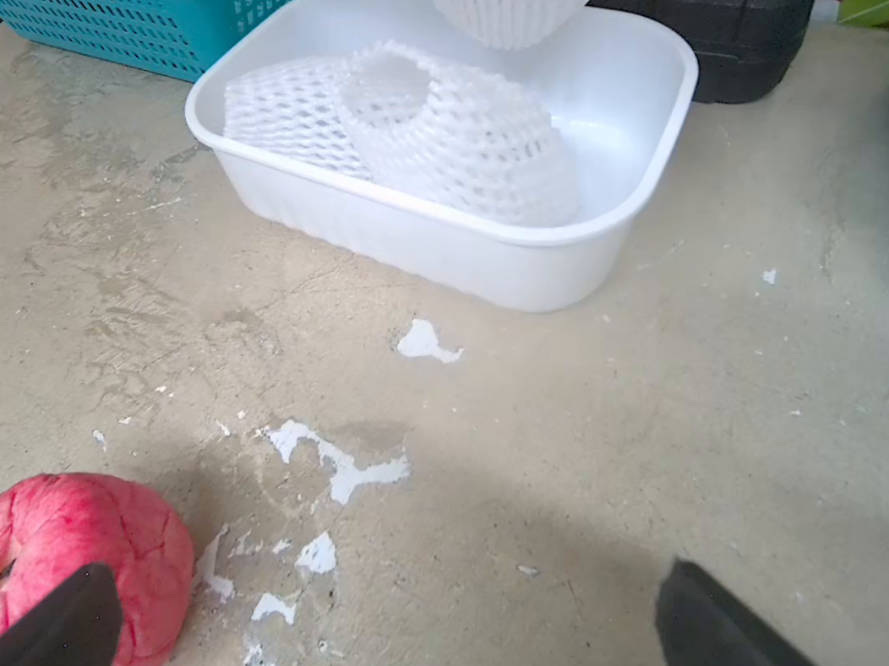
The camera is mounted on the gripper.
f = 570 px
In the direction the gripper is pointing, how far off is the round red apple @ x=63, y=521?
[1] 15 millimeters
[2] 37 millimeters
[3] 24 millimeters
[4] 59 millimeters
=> 4
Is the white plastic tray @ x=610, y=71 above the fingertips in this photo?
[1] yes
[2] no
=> 1
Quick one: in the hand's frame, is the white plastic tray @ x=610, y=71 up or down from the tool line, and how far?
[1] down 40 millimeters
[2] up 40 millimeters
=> 2
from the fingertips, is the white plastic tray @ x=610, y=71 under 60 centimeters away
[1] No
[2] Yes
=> 2
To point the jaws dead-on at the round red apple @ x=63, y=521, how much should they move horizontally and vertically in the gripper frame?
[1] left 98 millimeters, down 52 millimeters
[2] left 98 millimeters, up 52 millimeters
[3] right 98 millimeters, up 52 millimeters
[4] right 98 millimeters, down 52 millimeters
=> 1
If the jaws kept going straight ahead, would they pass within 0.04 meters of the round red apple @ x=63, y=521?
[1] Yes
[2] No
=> 2
